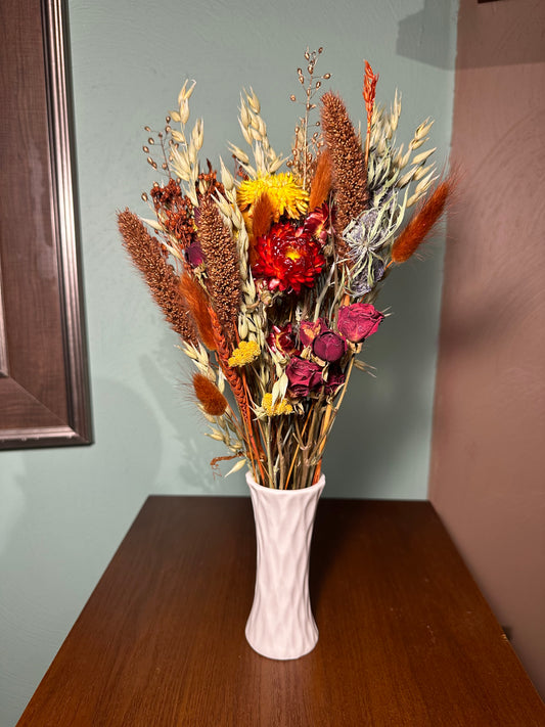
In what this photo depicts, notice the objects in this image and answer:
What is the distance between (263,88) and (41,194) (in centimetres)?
47

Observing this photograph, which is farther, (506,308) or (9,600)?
(9,600)

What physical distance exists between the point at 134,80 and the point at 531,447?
95 centimetres

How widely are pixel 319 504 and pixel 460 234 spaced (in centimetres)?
61

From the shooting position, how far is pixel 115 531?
117 centimetres

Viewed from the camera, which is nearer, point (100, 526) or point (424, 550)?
point (424, 550)

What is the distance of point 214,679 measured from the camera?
2.19 feet

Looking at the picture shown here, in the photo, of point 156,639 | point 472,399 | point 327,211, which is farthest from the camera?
point 472,399

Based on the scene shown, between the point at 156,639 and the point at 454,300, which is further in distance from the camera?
the point at 454,300

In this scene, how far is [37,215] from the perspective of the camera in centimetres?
101

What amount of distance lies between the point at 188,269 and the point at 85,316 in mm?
549

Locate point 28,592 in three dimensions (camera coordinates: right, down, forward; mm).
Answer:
(-545, 510, 1172)

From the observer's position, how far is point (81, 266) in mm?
1054

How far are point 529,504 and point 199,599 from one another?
520mm

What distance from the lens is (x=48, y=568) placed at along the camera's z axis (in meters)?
1.17

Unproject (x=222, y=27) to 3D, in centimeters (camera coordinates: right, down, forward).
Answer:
(-9, -63, 98)

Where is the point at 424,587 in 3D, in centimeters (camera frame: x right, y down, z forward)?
(25, 36, 85)

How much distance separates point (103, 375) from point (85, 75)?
582 millimetres

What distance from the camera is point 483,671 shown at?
0.68m

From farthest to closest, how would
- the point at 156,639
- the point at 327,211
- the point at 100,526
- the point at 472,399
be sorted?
the point at 100,526 → the point at 472,399 → the point at 156,639 → the point at 327,211

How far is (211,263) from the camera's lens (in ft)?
1.79

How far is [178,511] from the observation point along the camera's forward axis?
1094 mm

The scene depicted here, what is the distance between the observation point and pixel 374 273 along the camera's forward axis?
2.01ft
